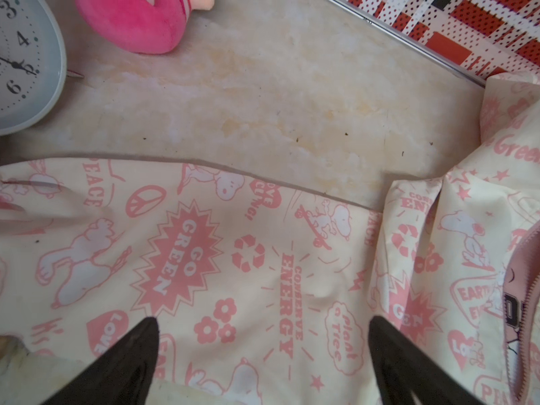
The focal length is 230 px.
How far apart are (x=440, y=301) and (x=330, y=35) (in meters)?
0.304

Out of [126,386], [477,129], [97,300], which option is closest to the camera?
[126,386]

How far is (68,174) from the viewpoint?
0.163m

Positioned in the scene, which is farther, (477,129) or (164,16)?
(477,129)

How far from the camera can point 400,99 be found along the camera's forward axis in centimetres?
29.3

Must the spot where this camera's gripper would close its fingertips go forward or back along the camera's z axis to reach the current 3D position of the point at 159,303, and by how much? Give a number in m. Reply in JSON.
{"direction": "forward", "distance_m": 0.053}

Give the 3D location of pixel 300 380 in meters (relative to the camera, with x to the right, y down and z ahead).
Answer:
(0.022, 0.122, 0.169)

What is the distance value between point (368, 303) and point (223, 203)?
0.491 feet

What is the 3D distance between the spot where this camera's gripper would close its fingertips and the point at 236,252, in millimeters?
90

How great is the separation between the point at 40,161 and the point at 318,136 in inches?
9.47

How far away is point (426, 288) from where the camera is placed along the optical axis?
0.656ft

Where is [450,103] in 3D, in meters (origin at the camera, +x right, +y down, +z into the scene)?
(0.243, -0.126, 0.315)

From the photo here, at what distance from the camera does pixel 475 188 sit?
245mm

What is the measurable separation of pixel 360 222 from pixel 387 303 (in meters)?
0.070

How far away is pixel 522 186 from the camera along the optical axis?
0.780 ft

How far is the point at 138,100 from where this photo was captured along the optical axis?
20.8 cm

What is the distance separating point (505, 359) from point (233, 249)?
259mm

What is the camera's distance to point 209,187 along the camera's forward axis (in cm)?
18.5

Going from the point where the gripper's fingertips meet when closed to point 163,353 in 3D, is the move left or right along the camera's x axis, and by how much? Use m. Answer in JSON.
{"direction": "left", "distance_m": 0.067}

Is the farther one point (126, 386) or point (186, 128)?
point (186, 128)

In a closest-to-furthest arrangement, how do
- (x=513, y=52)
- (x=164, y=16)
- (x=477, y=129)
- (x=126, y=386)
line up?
1. (x=126, y=386)
2. (x=164, y=16)
3. (x=477, y=129)
4. (x=513, y=52)

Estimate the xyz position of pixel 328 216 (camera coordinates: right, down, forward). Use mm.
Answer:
(55, 12, 218)

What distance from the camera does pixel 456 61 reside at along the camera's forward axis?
378mm

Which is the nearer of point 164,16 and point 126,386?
point 126,386

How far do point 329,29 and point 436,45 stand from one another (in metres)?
0.202

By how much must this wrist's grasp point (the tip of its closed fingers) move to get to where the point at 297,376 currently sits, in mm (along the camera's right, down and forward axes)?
(23, 70, 74)

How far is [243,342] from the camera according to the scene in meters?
0.167
